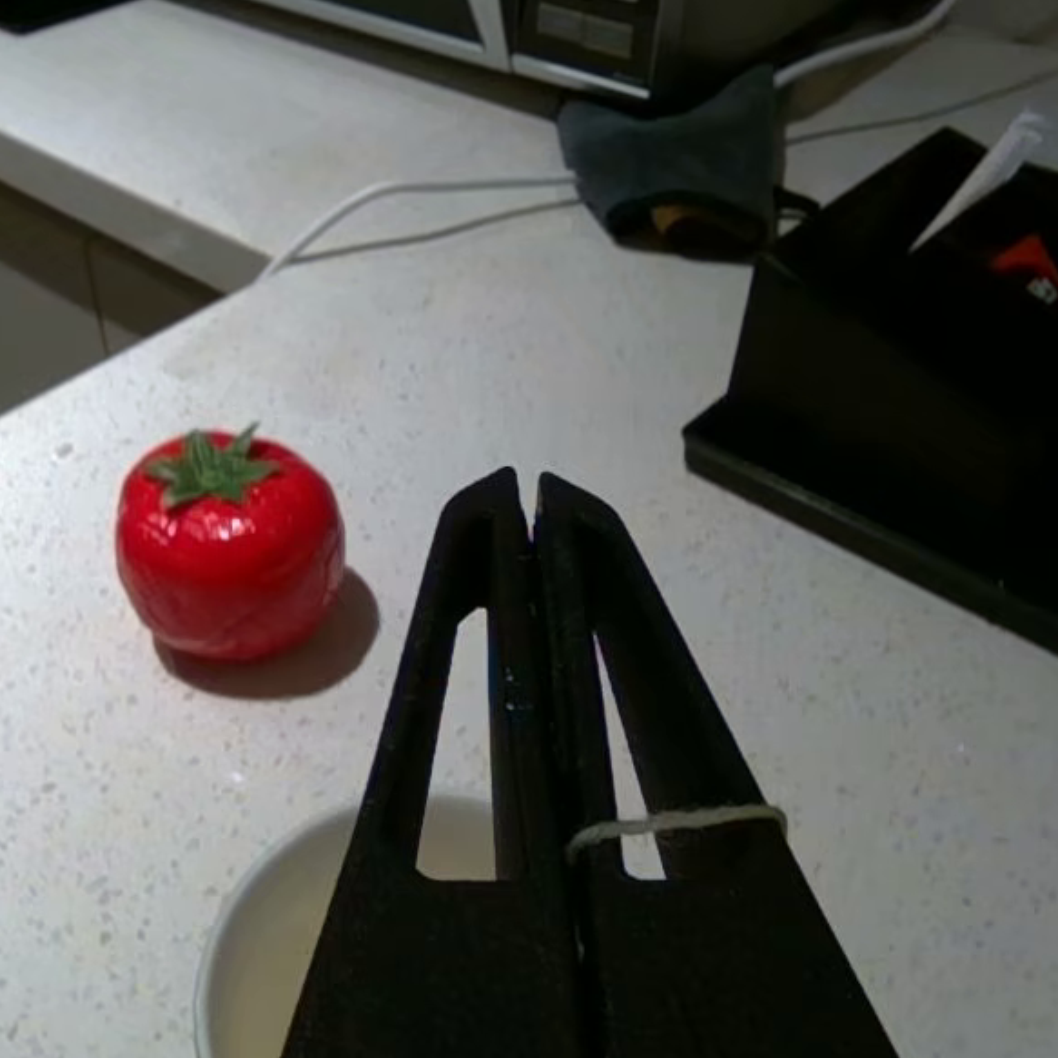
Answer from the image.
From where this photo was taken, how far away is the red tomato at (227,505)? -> 37.1 cm from the camera.
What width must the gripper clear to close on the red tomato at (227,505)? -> The red tomato at (227,505): about 7.1 cm.
